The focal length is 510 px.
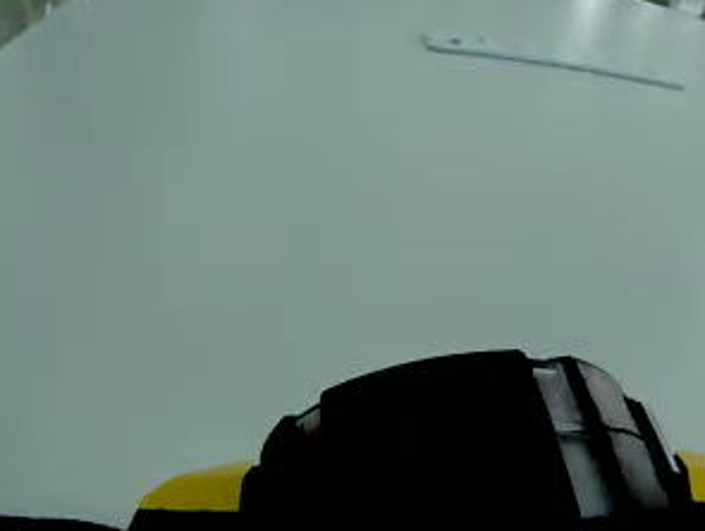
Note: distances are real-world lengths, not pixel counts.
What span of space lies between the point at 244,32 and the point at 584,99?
30.2 centimetres

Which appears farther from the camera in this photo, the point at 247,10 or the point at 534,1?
the point at 534,1

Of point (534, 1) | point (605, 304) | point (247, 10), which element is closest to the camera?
point (605, 304)

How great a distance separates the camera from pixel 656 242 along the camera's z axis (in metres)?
0.23

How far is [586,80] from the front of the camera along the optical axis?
1.309ft

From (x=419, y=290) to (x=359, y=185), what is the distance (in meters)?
0.07

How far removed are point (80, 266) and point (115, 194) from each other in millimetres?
50

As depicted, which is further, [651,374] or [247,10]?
[247,10]

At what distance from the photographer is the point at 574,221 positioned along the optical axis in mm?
244

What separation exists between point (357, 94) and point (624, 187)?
0.615 ft

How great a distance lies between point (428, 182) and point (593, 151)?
0.13 meters

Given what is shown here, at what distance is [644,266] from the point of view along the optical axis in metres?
0.22

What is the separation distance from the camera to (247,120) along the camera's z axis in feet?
0.98

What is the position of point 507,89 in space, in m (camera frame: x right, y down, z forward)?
(0.117, -0.137, 0.362)

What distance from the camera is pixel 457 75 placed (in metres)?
0.37

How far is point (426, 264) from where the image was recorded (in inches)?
8.54

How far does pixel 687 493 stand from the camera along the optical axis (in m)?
0.07

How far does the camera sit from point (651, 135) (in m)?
0.33

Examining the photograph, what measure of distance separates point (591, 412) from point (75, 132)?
1.040 feet

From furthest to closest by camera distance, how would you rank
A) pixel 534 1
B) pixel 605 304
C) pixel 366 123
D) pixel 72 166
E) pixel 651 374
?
pixel 534 1, pixel 366 123, pixel 72 166, pixel 605 304, pixel 651 374

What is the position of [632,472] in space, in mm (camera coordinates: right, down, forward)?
(40, 33, 64)

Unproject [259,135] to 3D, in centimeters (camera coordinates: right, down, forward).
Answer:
(-5.6, -7.3, 28.6)
